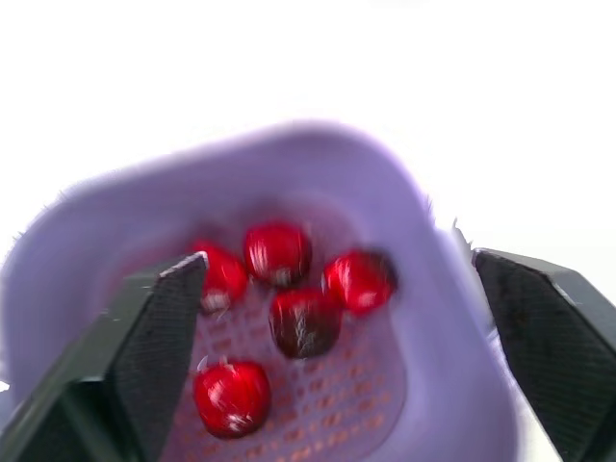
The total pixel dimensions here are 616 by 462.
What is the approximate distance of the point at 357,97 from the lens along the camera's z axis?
0.219 metres

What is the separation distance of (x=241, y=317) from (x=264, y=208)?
4.9 centimetres

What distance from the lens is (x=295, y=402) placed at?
160mm

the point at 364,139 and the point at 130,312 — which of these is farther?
the point at 364,139

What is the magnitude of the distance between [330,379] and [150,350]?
0.113 metres

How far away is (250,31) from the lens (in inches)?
8.95

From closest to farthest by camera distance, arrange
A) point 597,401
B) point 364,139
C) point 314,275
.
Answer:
point 597,401
point 364,139
point 314,275

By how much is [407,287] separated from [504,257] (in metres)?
0.068

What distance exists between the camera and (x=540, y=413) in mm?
72

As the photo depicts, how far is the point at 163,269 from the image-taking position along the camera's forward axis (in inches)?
3.04

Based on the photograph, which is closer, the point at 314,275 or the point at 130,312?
the point at 130,312

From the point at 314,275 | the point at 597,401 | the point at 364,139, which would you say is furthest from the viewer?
the point at 314,275

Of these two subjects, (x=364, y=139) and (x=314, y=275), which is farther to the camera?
(x=314, y=275)

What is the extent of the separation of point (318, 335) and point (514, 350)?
8.5 centimetres

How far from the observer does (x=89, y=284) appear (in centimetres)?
15.1

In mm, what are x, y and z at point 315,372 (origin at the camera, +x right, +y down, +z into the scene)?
(2, 61, 164)

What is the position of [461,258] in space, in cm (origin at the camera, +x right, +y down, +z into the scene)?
(4.5, 0.8, 11.0)

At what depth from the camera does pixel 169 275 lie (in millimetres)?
76

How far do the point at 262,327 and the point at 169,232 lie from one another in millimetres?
57

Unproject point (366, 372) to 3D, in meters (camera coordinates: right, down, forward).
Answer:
(0.024, 0.061, 0.162)

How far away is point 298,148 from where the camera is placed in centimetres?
12.6

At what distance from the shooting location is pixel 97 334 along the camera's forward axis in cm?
6.1

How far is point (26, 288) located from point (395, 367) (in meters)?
0.140
